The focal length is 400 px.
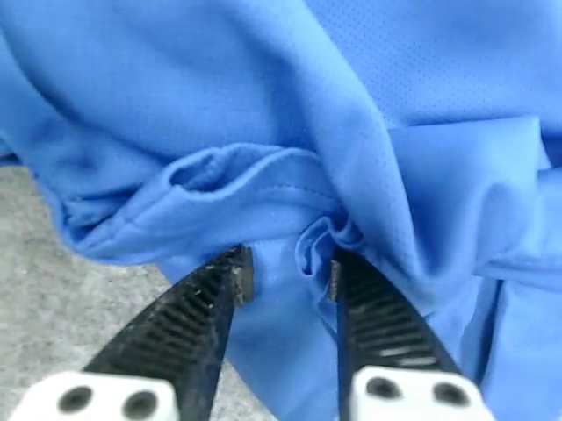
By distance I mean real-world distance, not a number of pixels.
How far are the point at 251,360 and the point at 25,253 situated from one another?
8.4 centimetres

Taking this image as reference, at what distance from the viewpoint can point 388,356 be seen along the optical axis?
8.5 cm

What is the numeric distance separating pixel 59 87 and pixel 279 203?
6.8 centimetres

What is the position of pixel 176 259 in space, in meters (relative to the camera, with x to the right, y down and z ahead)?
(-0.033, 0.018, 0.131)

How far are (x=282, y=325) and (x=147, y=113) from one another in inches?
3.26

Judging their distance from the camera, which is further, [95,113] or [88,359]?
[88,359]

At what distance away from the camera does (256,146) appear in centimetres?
11.3

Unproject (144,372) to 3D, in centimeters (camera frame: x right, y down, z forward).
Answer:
(-2.7, 3.4, 8.2)

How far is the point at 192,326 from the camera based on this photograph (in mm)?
96

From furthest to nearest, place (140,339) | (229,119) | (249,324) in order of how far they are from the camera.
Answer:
1. (249,324)
2. (229,119)
3. (140,339)

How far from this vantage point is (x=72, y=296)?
0.14 m

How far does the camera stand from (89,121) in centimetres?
10.9

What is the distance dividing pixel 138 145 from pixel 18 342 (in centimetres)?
9.1

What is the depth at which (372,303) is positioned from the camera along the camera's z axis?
0.334 ft

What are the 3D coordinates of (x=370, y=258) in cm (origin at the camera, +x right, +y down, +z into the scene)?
(3.0, 1.7, 12.7)

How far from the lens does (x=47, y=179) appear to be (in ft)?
0.37

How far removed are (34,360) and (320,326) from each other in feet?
0.35

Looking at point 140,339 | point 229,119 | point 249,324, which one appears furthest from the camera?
point 249,324

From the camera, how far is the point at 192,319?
9.8cm

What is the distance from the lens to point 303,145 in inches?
4.57

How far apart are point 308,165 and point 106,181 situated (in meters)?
0.06

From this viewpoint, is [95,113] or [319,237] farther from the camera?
[319,237]

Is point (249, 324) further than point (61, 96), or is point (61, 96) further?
point (249, 324)
